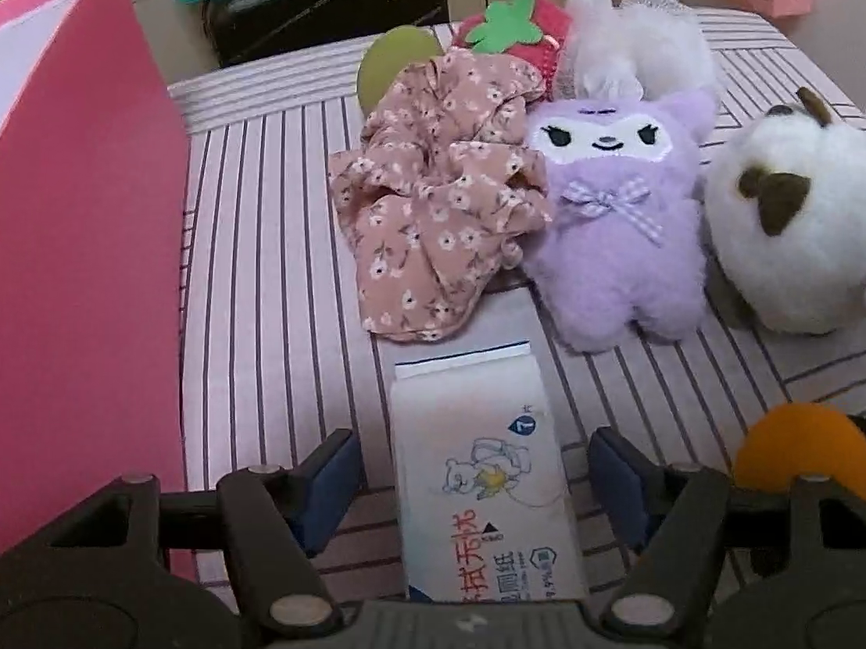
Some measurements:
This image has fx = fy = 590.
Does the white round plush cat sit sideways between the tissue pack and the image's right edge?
yes
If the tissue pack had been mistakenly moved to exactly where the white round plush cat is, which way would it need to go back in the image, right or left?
left
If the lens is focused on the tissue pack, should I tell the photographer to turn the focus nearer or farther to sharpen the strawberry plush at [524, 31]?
farther
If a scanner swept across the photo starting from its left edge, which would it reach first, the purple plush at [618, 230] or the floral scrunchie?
the floral scrunchie
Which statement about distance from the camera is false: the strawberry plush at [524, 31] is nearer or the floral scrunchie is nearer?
the strawberry plush is nearer
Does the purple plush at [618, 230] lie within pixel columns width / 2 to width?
yes
